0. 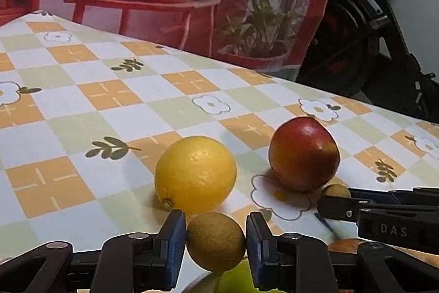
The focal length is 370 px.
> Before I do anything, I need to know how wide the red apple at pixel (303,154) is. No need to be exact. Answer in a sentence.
The real width of the red apple at pixel (303,154) is roughly 62 millimetres.
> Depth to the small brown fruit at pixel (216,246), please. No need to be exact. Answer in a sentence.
Relative to the camera, the small brown fruit at pixel (216,246) sits at a depth of 137 millimetres.
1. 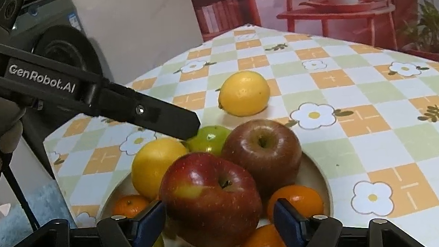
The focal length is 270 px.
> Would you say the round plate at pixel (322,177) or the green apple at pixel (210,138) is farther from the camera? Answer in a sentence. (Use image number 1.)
Comparing the round plate at pixel (322,177) with the green apple at pixel (210,138), the object at greater depth is the green apple.
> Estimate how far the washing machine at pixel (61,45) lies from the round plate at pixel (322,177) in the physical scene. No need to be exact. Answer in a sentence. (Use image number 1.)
The Euclidean distance from the round plate at pixel (322,177) to the washing machine at pixel (61,45) measures 1222 millimetres.
